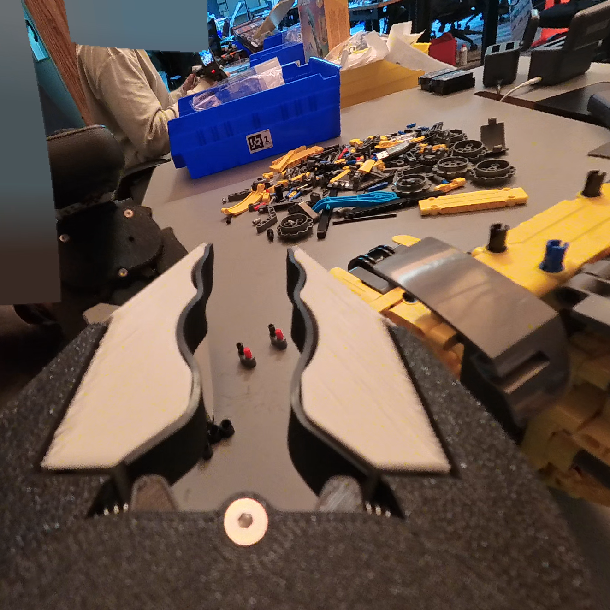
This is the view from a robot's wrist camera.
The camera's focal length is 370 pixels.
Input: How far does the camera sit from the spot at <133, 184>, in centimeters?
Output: 102.3 centimeters.
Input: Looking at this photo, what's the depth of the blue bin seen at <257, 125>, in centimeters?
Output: 57.5 centimeters.
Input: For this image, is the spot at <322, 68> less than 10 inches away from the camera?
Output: No.
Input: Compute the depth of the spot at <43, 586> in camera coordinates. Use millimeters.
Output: 43 millimeters.
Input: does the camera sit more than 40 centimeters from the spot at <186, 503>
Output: No.
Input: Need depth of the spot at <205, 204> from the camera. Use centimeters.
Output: 51.6 centimeters.
